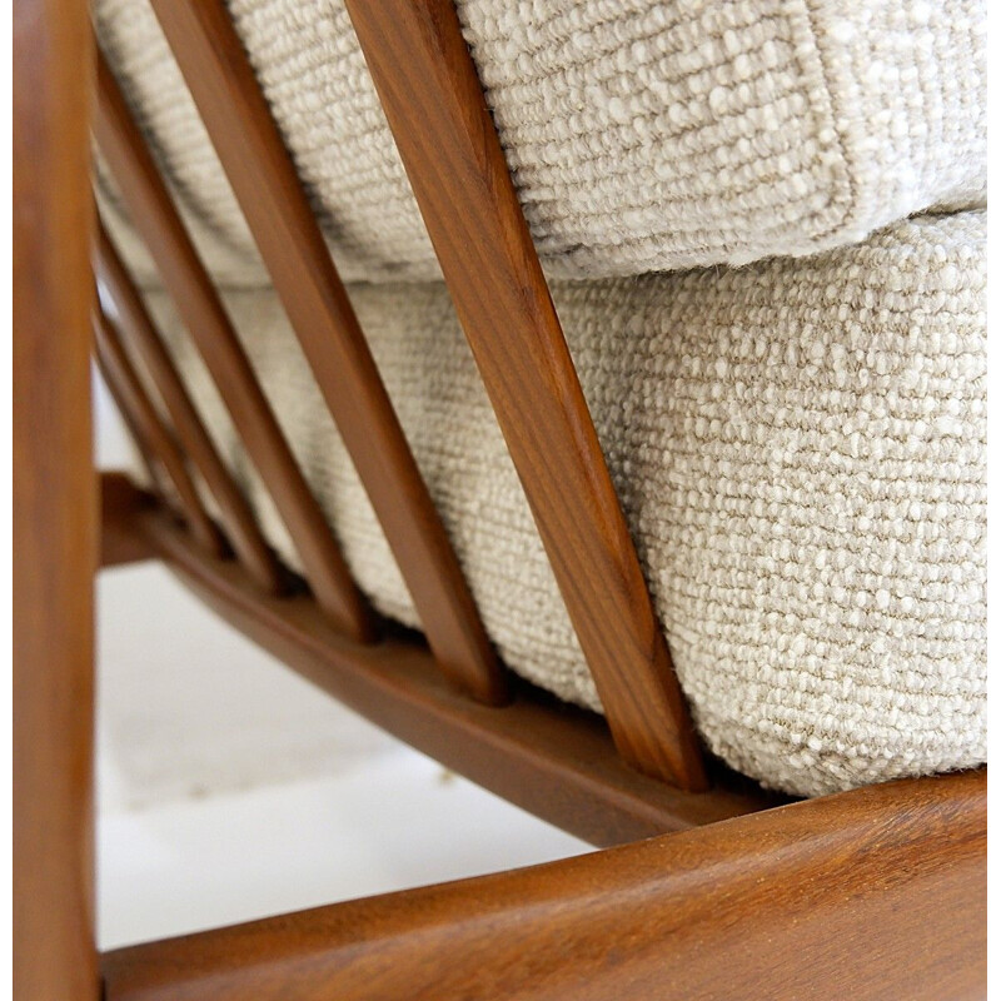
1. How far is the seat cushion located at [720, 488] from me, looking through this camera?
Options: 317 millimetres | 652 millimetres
652 millimetres
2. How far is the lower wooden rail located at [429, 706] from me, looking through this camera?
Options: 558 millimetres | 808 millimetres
808 millimetres
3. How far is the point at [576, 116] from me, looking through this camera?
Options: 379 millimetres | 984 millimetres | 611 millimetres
611 millimetres
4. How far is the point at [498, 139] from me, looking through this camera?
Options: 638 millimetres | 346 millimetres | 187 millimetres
638 millimetres
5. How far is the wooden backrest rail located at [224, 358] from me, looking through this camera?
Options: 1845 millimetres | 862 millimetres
862 millimetres
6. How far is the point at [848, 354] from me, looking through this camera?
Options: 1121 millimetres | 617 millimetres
617 millimetres
